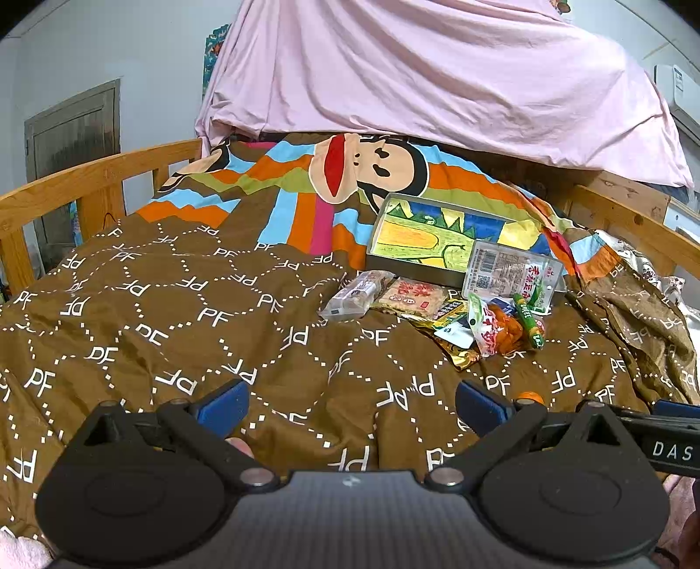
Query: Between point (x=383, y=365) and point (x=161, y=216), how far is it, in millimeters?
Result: 440
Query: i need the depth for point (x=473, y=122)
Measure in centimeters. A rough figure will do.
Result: 73
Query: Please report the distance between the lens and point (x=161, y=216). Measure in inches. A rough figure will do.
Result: 18
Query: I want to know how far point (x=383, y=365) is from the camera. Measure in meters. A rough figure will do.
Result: 0.30
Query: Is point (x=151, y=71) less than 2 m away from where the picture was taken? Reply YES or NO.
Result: YES
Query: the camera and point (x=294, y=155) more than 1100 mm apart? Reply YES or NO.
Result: NO
